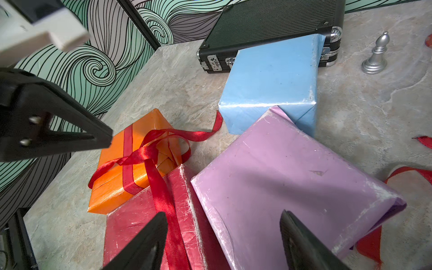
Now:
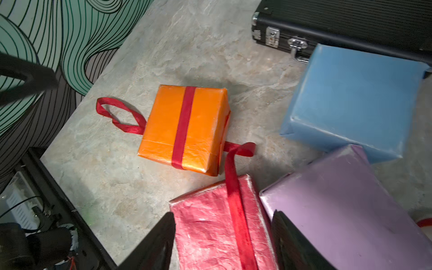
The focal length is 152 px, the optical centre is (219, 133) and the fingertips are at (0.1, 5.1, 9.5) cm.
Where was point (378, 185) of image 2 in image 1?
[297, 133]
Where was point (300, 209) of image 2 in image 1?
[225, 179]
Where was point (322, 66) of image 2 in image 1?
[241, 63]
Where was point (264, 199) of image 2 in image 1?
[193, 182]
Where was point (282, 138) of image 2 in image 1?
[234, 136]
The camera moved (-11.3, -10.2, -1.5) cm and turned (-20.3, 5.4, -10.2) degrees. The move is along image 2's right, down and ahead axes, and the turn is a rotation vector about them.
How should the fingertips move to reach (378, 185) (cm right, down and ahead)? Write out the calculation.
In image 1: (297, 133)
Lens distortion: small
Without the rotation = (297, 133) rotated by (20.3, -5.4, 10.2) degrees = (286, 91)
Parallax in y = 91 - 185 = -94 px
Pixels from centre = 91 - 133 = -42 px
Depth = (focal length · move down - pixels from centre · move ahead) / parallax = (152 · (-10.2) - (-42) · (-1.5)) / (-94) = (-1550.4 - 63) / (-94) = -1613.4 / (-94) = 17.2 cm
Right of the camera ≈ 18.0 cm
Down from the camera ≈ 5.5 cm
From the fingertips = (right, down, depth) - fingertips = (18.0, 5.5, 17.2) - (0.1, 5.1, 9.5) = (17.9, 0.4, 7.7) cm
Between the fingers? no
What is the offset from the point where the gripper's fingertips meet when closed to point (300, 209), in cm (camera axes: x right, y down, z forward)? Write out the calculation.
In image 1: (225, 179)
Lens distortion: small
Without the rotation = (225, 179) rotated by (20.3, -5.4, 10.2) degrees = (207, 123)
Parallax in x = 207 - 300 = -93 px
Pixels from centre = 207 - 219 = -12 px
Depth = (focal length · move right - pixels from centre · move ahead) / parallax = (152 · (-11.3) - (-12) · (-1.5)) / (-93) = (-1717.6 - 18) / (-93) = -1735.6 / (-93) = 18.7 cm
Right of the camera ≈ 9.9 cm
Down from the camera ≈ 8.7 cm
From the fingertips = (right, down, depth) - fingertips = (9.9, 8.7, 18.7) - (0.1, 5.1, 9.5) = (9.8, 3.6, 9.2) cm
Between the fingers? no
